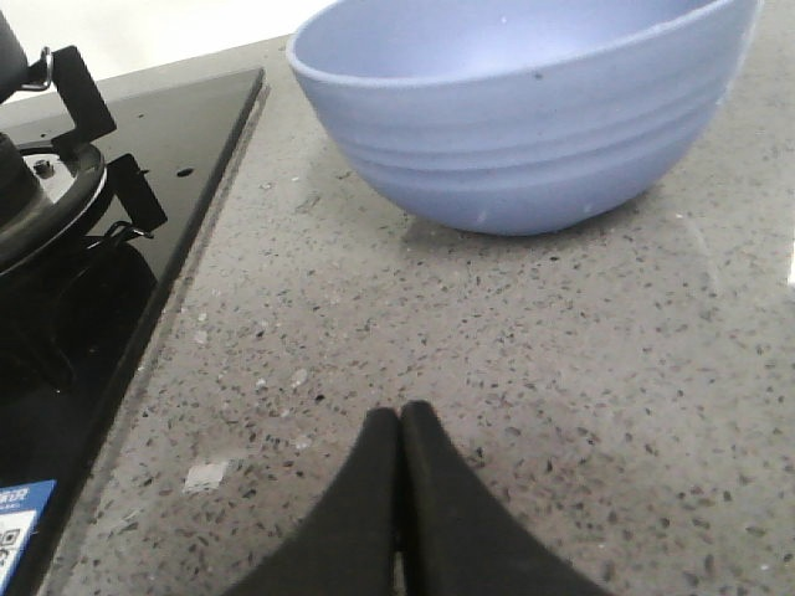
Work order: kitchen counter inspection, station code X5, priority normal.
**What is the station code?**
The station code is X5.

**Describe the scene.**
A light blue bowl with ridged sides sits on a speckled stone countertop. To the left is a black cooktop with part of a dark pot or pan on it, and a blue and white label is at the lower left. The dark gripper tips show at the bottom edge.

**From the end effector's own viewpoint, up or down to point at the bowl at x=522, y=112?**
up

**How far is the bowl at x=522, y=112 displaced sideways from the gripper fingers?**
right: 2.9 centimeters

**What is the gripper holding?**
The gripper isn't holding anything.

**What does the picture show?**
The picture shows a light blue bowl on a speckled countertop beside a black cooktop, with a dark gripper in the foreground.

